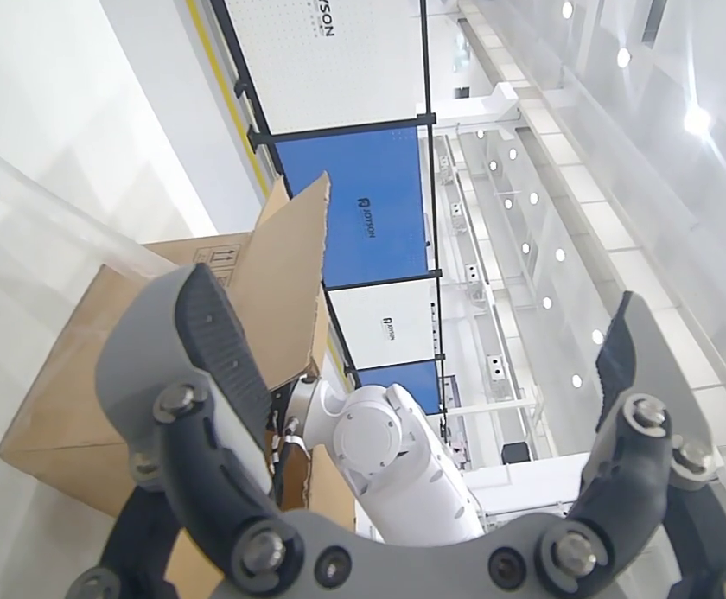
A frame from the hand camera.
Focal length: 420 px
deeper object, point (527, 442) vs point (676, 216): point (527, 442)
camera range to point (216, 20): 227 centimeters
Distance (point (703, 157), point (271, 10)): 435 centimeters
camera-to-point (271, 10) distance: 217 centimeters
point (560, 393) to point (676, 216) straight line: 305 centimeters
